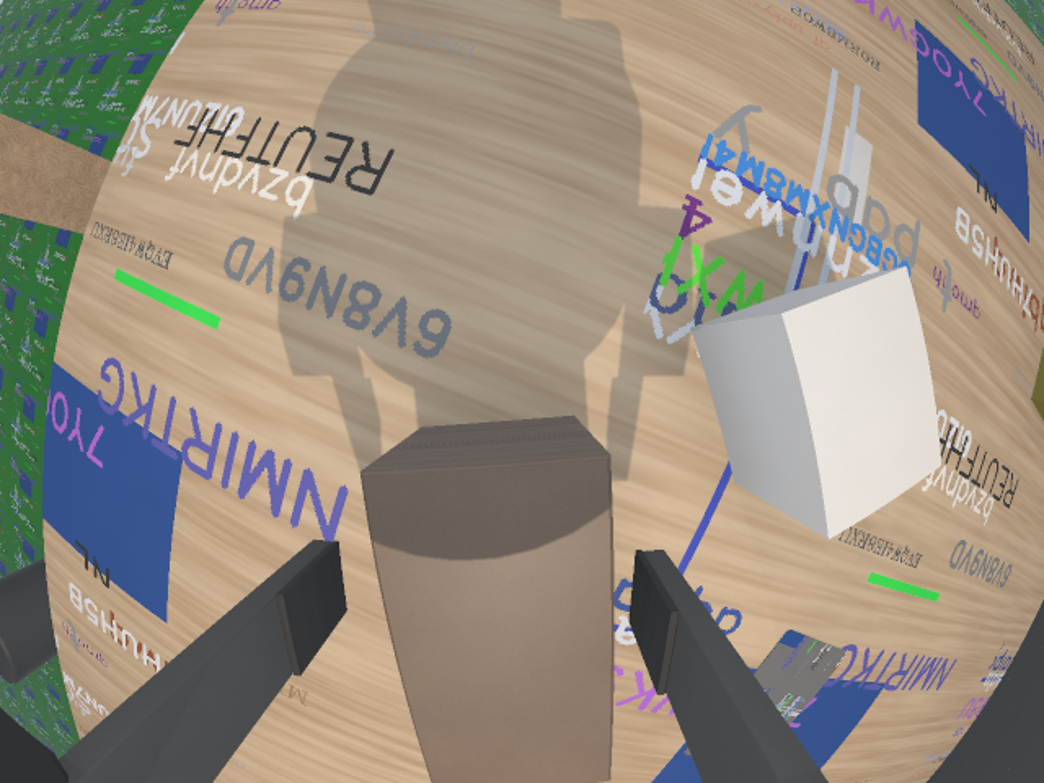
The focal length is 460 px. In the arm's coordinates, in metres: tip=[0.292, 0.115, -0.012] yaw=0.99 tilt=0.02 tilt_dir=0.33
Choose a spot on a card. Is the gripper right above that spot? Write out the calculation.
Card: at (796, 672)
Spot straight below the gripper: (495, 512)
Error right in the image ≈ 0.149 m
Error up in the image ≈ -0.095 m
Image right, in the arm's axes = (cos(yaw), sin(yaw)) = (cos(0.99), sin(0.99)) = (0.549, 0.836)
Image up, in the arm's axes = (-sin(yaw), cos(yaw)) = (-0.836, 0.549)
Move = error right × image right + error up × image up = 0.149 × (0.549, 0.836) + (-0.095) × (-0.836, 0.549) = (0.161, 0.072) m
Target = tip + move = (0.292, 0.115) + (0.161, 0.072) = (0.453, 0.187) m
Length of the move = √(0.161² + 0.072²) = 0.176 m
Lined up (within 0.02 m)? 0.176 ≥ 0.02, so no
